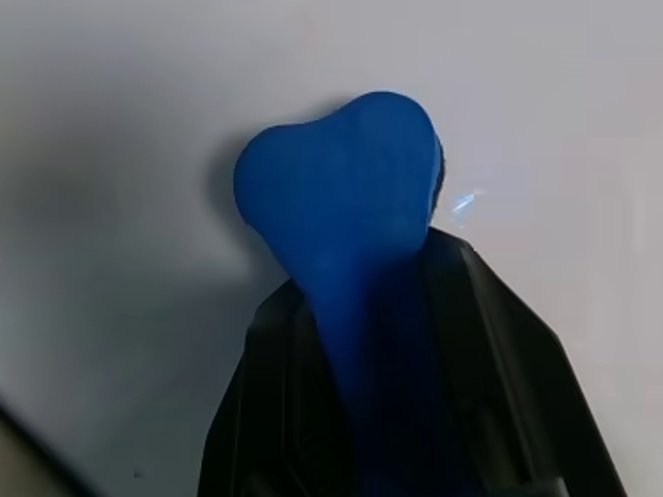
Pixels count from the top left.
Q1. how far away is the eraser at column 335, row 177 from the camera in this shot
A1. It's about 126 millimeters away.

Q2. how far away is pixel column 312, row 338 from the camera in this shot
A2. It's about 117 millimeters away.

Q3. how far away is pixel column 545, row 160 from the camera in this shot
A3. It's about 137 millimeters away.

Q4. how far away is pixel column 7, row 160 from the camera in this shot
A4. It's about 156 millimeters away.

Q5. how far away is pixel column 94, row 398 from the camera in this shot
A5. It's about 159 millimeters away.

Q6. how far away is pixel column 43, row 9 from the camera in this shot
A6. It's about 151 millimeters away.

